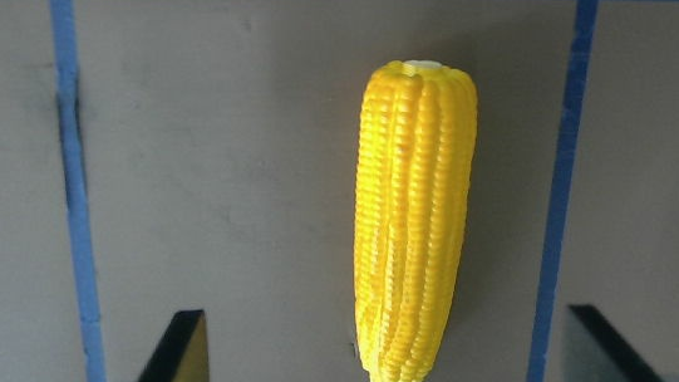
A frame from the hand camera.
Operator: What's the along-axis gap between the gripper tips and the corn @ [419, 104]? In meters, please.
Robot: Roughly 0.086 m.
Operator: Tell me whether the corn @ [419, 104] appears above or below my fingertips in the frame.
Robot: The corn @ [419, 104] appears above the fingertips in the frame.
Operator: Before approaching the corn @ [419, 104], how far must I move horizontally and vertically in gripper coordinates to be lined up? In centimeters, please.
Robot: You'd move 2.3 cm to the right and 5.2 cm up.
